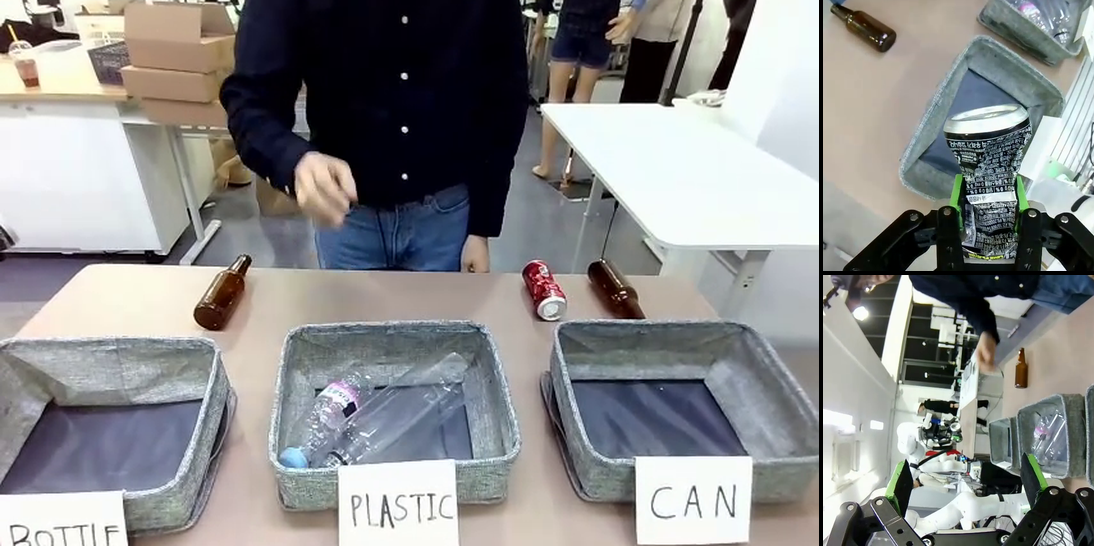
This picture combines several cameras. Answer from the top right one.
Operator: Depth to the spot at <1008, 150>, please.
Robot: About 116 mm.
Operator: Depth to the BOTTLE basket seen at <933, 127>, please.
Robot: About 356 mm.
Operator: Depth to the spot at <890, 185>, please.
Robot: About 422 mm.
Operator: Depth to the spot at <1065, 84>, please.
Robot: About 479 mm.
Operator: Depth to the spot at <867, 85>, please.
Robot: About 413 mm.
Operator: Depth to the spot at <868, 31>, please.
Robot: About 368 mm.
